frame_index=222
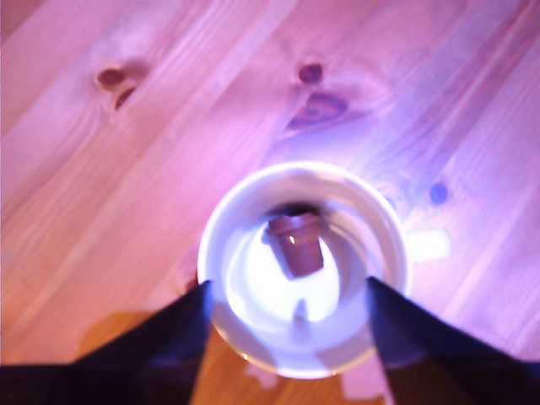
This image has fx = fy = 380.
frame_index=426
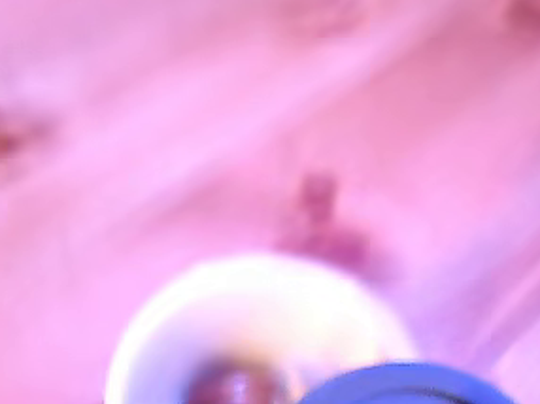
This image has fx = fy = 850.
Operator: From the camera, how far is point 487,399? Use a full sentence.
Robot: Judging by eye, point 487,399 is 9.6 cm from the camera.
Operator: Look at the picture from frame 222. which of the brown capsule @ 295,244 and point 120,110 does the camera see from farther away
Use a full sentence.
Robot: Of the brown capsule @ 295,244 and point 120,110, the camera is farther from point 120,110.
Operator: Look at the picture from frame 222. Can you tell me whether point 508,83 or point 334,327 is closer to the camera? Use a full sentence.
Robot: When point 508,83 and point 334,327 are compared by distance to the camera, the closer is point 334,327.
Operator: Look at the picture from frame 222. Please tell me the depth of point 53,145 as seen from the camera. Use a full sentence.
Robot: Point 53,145 has a depth from the camera of 24.2 cm.
